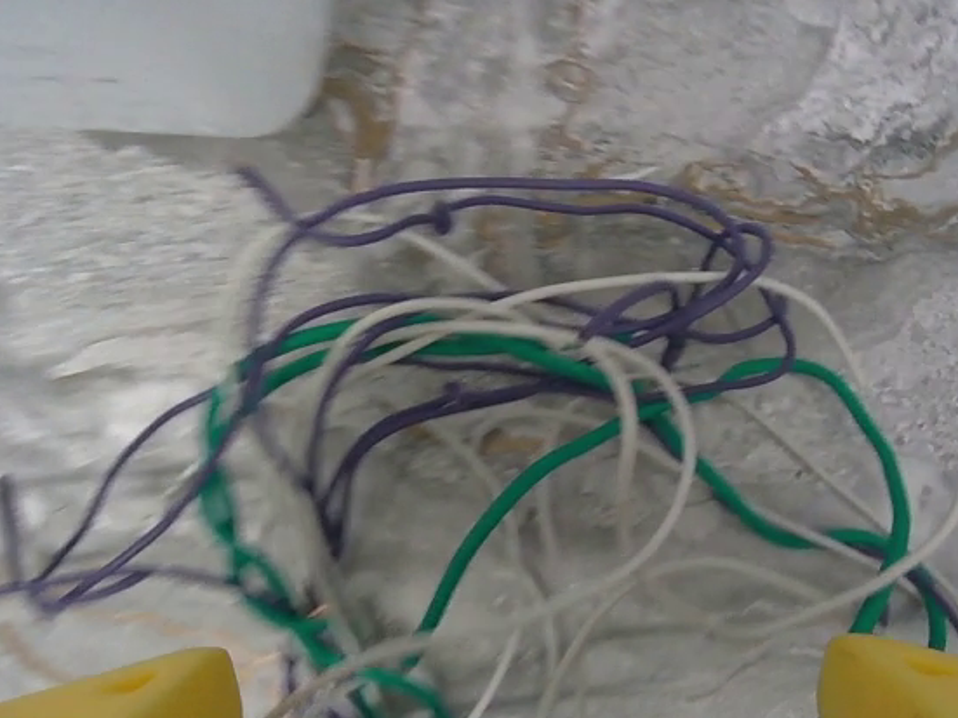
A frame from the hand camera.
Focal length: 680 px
Prompt: Is the small knot at column 442, row 221 at a distance of at most 5 cm from the gripper's fingertips, in a straight line? (Y/N)
Response: N.

Prompt: Which horizontal direction in the frame leads the small knot at column 442, row 221 to the white basket at column 202, row 68?
Response: Left.

Prompt: In the wrist camera image, which vertical direction is the white basket at column 202, row 68 from the small knot at column 442, row 221? Reply with down or up.
Response: Up.

